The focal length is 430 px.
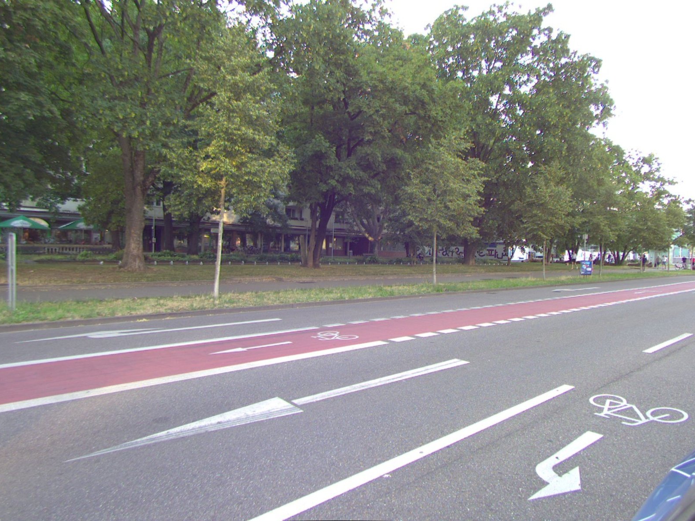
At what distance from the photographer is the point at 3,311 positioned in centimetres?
882

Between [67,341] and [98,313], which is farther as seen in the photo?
[98,313]

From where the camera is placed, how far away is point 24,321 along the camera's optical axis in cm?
843

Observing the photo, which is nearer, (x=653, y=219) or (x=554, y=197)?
(x=554, y=197)

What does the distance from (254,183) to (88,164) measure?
10.2 metres

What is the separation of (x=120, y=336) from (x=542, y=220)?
23995 mm

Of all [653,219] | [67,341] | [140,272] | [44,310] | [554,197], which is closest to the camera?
[67,341]

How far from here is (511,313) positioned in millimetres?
11240

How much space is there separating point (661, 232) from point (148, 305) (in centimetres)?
4183

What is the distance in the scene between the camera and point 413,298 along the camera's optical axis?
15.2 meters

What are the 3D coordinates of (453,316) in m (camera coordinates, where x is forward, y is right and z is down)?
(10.56, 2.57, 1.31)

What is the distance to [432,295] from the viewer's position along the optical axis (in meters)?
16.4

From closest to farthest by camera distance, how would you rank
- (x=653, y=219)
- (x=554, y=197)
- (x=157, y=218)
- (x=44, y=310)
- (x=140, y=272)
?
(x=44, y=310) → (x=140, y=272) → (x=554, y=197) → (x=653, y=219) → (x=157, y=218)

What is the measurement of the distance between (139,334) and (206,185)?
4.81 m

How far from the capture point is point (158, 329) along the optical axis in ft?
27.4

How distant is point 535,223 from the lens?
25.8m

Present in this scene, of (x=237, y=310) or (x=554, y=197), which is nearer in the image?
(x=237, y=310)

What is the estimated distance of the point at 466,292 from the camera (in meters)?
17.5

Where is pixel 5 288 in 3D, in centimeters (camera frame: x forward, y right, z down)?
(1256, -1010, 79)

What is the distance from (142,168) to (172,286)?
21.7 feet

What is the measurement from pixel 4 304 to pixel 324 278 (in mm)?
12722

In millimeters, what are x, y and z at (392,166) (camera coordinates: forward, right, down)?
(19046, 1962, -3990)

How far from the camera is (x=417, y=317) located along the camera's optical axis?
10.4 metres
